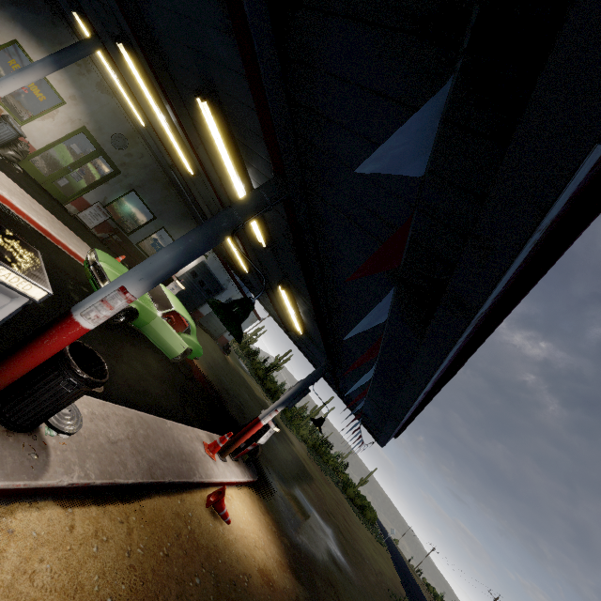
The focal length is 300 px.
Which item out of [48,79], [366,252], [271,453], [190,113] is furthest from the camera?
[271,453]

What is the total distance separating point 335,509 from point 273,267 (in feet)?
75.5

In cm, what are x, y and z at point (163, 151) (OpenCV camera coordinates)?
(-522, -569, 1148)

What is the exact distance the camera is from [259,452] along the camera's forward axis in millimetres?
9516

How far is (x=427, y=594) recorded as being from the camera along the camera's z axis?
64.1 m

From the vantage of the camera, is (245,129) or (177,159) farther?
(177,159)

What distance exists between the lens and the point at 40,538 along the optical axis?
2949 mm

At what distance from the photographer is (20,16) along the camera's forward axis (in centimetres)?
833

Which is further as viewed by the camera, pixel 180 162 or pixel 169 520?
pixel 180 162

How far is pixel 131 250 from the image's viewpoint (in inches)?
570

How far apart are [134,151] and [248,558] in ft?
45.5

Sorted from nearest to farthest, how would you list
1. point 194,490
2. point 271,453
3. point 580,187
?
point 580,187 < point 194,490 < point 271,453

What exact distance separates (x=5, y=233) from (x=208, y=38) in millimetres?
2752

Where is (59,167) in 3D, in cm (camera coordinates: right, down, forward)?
(-885, -488, 1104)

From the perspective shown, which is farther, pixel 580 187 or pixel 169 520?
pixel 169 520

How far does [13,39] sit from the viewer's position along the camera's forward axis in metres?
8.50

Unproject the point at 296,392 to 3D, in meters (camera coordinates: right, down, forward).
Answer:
(-0.12, 2.60, 8.44)

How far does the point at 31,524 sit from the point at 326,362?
6.71 metres

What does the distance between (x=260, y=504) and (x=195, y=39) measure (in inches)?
412

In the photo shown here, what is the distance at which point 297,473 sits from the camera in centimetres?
1823

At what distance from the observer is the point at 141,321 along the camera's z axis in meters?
8.53

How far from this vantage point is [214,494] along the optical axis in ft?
20.7

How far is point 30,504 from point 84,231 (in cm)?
1180
